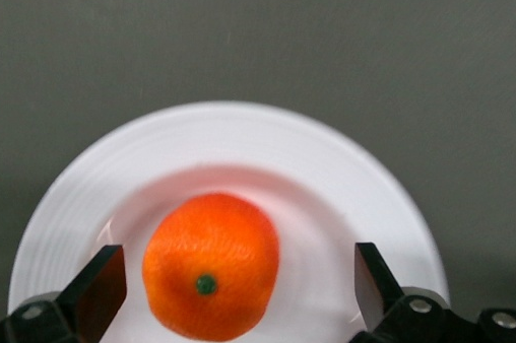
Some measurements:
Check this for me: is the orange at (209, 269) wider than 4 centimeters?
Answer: yes
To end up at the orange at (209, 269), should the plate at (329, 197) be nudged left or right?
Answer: left
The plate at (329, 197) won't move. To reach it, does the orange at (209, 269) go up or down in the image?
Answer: up
